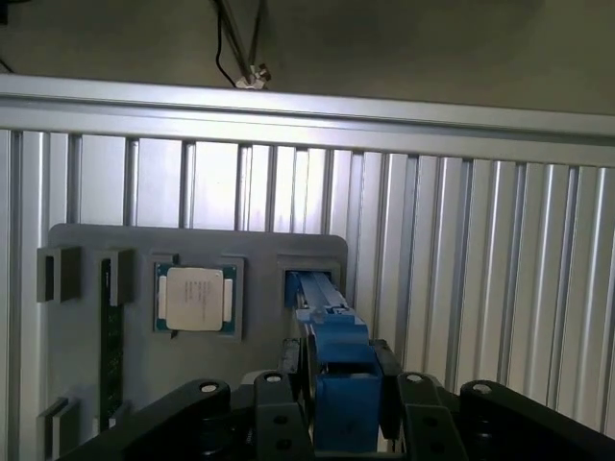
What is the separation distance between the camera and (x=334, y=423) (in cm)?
10.9

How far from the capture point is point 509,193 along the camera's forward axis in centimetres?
27.6

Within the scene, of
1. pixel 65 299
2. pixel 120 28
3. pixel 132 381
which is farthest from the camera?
pixel 120 28

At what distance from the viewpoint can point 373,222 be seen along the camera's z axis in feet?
0.893

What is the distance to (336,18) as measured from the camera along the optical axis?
1070 mm

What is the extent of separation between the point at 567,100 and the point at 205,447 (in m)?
1.369

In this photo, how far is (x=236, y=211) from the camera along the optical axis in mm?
268

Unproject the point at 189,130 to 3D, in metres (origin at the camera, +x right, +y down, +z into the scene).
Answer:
(-0.081, -0.073, 0.262)

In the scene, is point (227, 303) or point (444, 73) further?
point (444, 73)

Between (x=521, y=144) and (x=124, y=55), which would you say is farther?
(x=124, y=55)

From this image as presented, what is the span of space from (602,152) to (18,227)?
1.395ft

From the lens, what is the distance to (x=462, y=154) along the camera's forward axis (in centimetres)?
27.2

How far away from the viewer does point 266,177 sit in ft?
0.878

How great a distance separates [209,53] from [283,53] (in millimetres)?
212

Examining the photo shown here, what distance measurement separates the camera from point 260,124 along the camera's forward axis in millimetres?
265

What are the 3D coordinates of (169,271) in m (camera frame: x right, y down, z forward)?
(-0.090, 0.024, 0.248)

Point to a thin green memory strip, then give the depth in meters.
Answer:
[112,336], 0.249 meters

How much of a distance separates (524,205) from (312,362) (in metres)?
0.234
